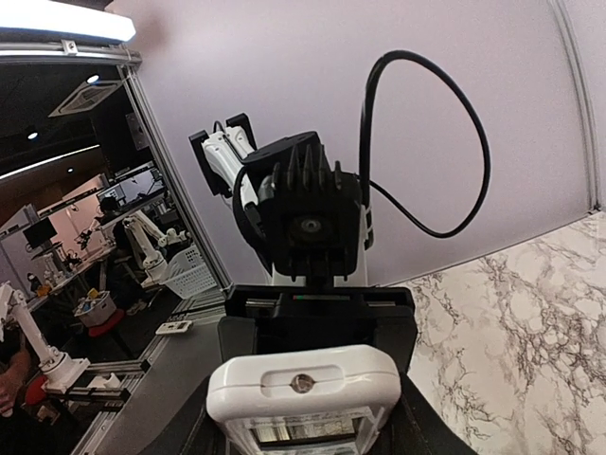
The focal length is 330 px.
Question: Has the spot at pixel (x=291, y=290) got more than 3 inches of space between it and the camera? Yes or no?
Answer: yes

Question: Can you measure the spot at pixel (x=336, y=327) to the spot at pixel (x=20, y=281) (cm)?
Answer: Best guess: 379 centimeters.

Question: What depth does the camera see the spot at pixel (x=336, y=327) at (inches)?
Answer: Looks like 6 inches.

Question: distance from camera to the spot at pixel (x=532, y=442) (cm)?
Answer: Around 25 centimeters.

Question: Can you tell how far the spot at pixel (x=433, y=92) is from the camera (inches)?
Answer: The camera is 24 inches from the spot at pixel (x=433, y=92).

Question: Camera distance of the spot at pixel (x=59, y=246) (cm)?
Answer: 285 centimeters from the camera.

